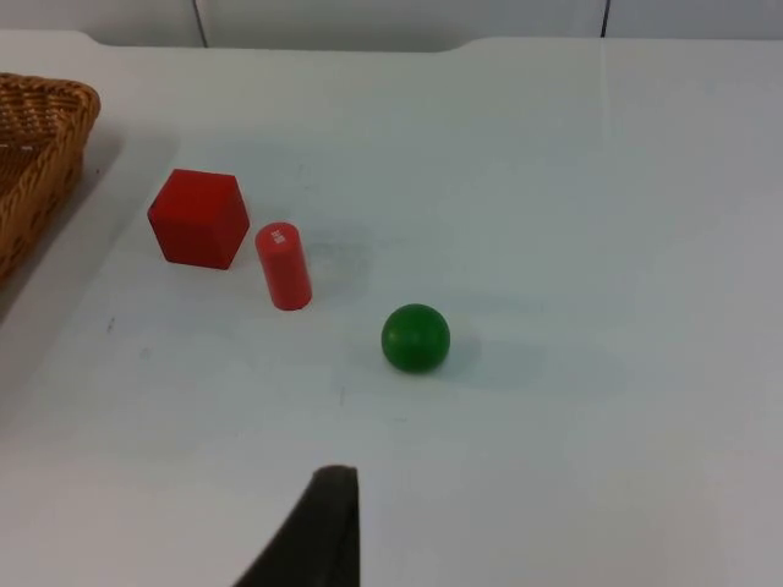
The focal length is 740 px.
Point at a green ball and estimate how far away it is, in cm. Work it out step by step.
Position in the image: (414, 336)
Endpoints: (382, 338), (449, 338)
Size in the image = 449 - 382 = 67 px
Physical size ≈ 4.2 cm
Depth = focal length · physical size / size in the image = 740 · 4.2 / 67 = 46.4 cm
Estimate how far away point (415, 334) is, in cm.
45.3
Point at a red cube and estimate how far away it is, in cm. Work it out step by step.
Position in the image: (197, 214)
Endpoints: (148, 212), (249, 225)
Size in the image = √((249 - 148)² + (225 - 212)²) = 102 px
Physical size ≈ 7.6 cm
Depth = focal length · physical size / size in the image = 740 · 7.6 / 102 = 55.1 cm
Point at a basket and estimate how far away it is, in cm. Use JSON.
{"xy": [47, 115], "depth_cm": 60.7}
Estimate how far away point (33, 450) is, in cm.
45.4
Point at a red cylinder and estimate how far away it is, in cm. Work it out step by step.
Position in the image: (278, 243)
Endpoints: (264, 271), (305, 261)
Size in the image = √((305 - 264)² + (271 - 261)²) = 42 px
Physical size ≈ 2.7 cm
Depth = focal length · physical size / size in the image = 740 · 2.7 / 42 = 47.6 cm
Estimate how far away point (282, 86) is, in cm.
70.1
